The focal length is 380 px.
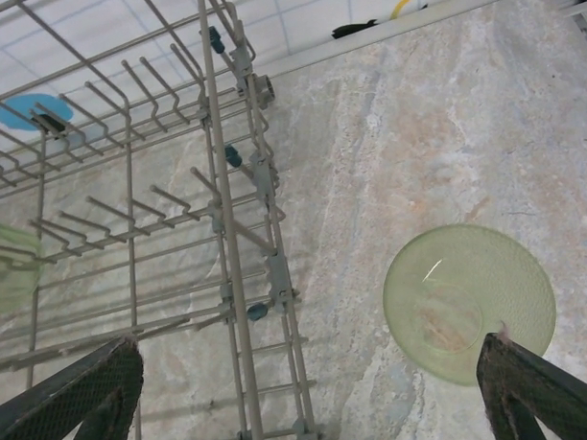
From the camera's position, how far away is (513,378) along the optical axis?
77 mm

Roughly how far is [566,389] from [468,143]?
297mm

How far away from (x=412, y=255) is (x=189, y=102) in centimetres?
31.6

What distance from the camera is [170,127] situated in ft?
1.274

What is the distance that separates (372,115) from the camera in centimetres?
35.8

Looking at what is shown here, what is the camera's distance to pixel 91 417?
0.270 ft

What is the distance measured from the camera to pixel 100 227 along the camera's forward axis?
0.386 meters

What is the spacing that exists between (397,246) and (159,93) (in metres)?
0.302

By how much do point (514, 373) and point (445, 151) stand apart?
280mm

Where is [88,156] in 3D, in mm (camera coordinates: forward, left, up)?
(444, 241, 75)

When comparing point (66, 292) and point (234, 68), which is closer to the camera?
point (234, 68)

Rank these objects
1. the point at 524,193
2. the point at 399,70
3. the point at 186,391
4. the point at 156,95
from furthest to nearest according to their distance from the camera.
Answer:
the point at 156,95 → the point at 399,70 → the point at 186,391 → the point at 524,193

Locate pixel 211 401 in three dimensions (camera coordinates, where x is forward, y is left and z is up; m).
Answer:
(0.316, 0.069, -0.153)

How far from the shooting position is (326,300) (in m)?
0.315

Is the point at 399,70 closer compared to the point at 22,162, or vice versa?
the point at 399,70

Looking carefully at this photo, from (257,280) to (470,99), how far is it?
25.3 cm

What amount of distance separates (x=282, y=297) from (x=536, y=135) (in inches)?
9.96

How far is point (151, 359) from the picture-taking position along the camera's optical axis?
0.344 metres

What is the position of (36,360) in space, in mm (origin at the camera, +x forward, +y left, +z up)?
(360, 245, -135)

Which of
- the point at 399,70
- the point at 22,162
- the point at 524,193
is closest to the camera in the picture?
the point at 524,193

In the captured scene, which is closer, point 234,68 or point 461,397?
point 461,397

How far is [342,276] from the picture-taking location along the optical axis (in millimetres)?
317

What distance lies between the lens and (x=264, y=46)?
422mm
